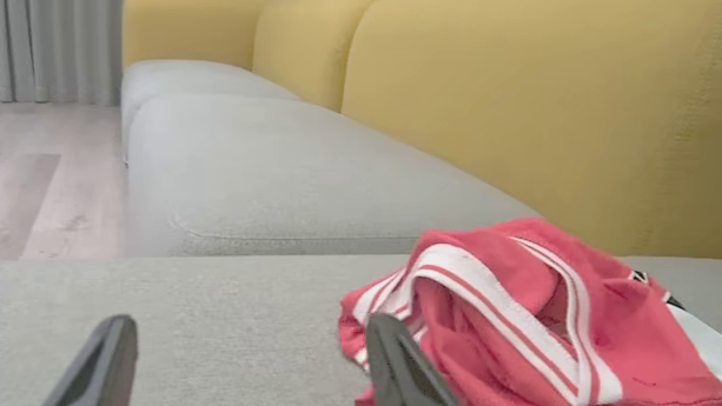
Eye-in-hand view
Tell me how far into the scene the point at column 514, row 180 sits, measured from the camera. Tell me briefly.

102.7 cm.

Tell me how far into the scene the point at column 251, row 6 sits, measured from the camera. Tell me briefly.

280.8 cm.

Tell me how far into the scene the point at column 375, row 64 sits, measured from the camera. Tell me briefly.

159.1 cm.

Tell me how far into the scene the point at column 161, row 247 sits, measured from the camera. Tell me briefly.

66.4 cm.

Tell me how far into the scene the point at column 304, row 400 sits, measured from the camera. Tell me briefly.

28.4 cm.

Tell me how far into the scene the point at column 18, row 311 sits, measured from the camera. Tell me briefly.

32.6 cm.

